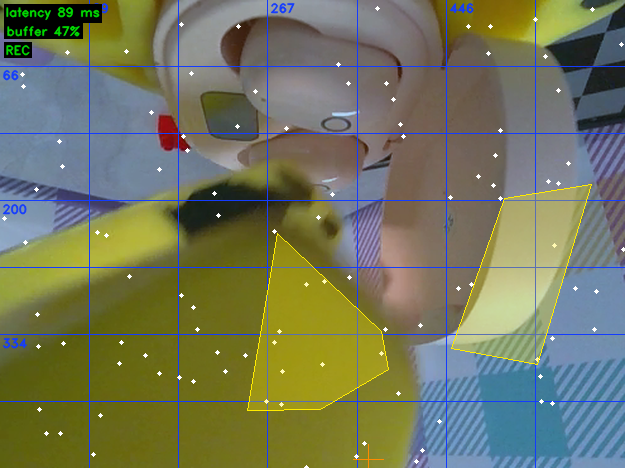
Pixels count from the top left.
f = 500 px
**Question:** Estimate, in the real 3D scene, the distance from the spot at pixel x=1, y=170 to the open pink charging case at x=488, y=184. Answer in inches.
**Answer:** About 25.3 in apart.

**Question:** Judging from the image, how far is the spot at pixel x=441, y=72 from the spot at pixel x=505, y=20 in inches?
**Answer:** Somewhere around 0.4 in.

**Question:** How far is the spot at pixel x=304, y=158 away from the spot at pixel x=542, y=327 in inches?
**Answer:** That's roughly 20.6 in.

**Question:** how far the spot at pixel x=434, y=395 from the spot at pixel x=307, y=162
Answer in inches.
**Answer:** Estimated: 23.5 in.

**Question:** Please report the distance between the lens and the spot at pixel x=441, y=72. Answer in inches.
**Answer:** It's 2.5 in away.

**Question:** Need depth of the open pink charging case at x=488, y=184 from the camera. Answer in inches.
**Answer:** That's 2.1 in.

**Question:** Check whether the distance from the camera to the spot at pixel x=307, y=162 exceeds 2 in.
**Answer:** yes

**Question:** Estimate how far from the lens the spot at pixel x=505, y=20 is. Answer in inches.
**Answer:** Looks like 2.6 in.

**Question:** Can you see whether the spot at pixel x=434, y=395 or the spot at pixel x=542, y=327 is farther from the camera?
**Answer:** It would be the spot at pixel x=434, y=395.

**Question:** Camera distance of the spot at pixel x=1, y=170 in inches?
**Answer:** It's roughly 22.2 in from the lens.

